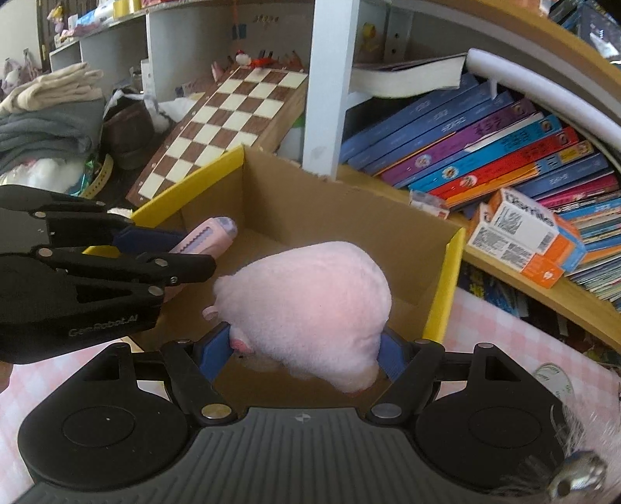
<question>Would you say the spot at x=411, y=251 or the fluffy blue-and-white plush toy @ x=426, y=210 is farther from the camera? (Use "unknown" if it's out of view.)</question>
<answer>unknown</answer>
<question>How far away from the viewer does the pink plush toy @ x=311, y=302 sit? (Use "unknown" if it's out of view.)</question>
<answer>approx. 11.6 cm</answer>
<question>Can you see the open yellow-rimmed cardboard box? Reply YES or NO.</question>
<answer>YES</answer>
